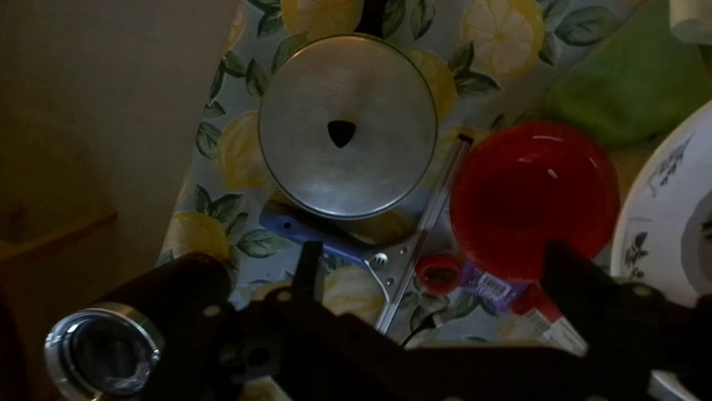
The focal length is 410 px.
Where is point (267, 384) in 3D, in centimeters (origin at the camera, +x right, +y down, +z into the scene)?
(-11.1, 22.1, 49.8)

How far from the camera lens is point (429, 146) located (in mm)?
312

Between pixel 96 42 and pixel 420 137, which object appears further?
pixel 96 42

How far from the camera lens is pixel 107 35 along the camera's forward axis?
3.937ft

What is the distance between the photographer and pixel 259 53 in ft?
1.359

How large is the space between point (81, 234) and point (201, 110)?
497 mm

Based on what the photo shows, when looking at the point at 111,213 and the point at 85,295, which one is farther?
the point at 85,295

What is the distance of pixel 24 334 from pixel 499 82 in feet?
4.171

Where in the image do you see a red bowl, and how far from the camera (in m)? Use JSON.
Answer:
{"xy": [534, 201], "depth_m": 0.406}

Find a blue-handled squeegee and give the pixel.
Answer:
(328,236)

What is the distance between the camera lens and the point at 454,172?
0.409 metres

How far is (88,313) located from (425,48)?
36.5 centimetres

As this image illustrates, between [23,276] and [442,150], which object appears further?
[23,276]

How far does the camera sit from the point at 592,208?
1.211ft

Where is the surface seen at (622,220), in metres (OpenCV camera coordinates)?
(0.222, 0.014, 0.344)

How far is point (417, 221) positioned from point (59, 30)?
133.9 cm

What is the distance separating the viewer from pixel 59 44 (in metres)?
1.220

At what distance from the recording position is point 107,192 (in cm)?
131.4

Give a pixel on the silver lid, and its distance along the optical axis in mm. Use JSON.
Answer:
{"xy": [356, 172], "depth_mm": 318}

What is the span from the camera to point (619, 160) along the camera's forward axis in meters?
0.390
